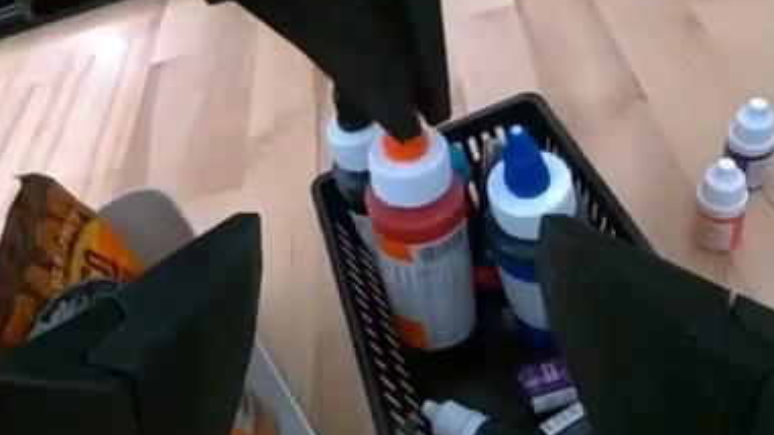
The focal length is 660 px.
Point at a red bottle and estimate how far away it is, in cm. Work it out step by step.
Position in the image: (417, 206)
Edges: (380, 250), (466, 232)
Apparent size = sqrt((466 - 380)^2 + (250 - 232)^2) = 88 px
True size: about 3.0 cm
Depth = focal length * true size / apparent size = 660 * 3.0 / 88 = 22.5 cm
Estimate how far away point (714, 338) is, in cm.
6.5
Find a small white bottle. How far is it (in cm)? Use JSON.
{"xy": [720, 192], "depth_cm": 25.6}
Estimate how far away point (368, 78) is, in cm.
18.8
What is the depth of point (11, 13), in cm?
62.5
